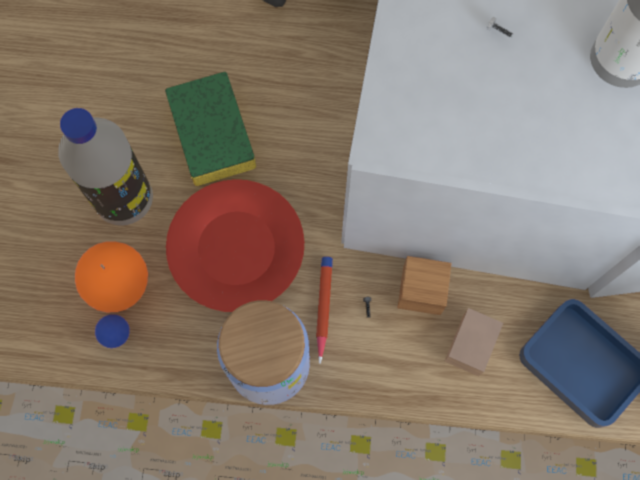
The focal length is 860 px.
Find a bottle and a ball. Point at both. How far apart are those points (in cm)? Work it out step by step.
Bottle: at (104, 167), depth ≈ 81.2 cm
Ball: at (112, 331), depth ≈ 87.8 cm
Difference across the image ≈ 16.2 cm
Depth difference = 87.8 − 81.2 = 6.6 cm
Straight-line distance = √(difference across the image² + depth difference²) = √(16.2² + 6.6²) = 17.5 cm
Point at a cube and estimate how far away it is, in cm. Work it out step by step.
Position in the image: (424, 285)
Edges: (421, 311), (428, 259)
Size in the image = √((428 − 421)² + (311 − 259)²) = 52 px
Physical size ≈ 5.5 cm
Distance from the camera = focal length × physical size / size in the image = 860 × 5.5 / 52 = 91.0 cm
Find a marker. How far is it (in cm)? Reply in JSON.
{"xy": [324, 304], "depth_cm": 91.0}
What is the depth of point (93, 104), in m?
0.991
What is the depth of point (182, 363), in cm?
90.3
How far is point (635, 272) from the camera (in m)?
0.830
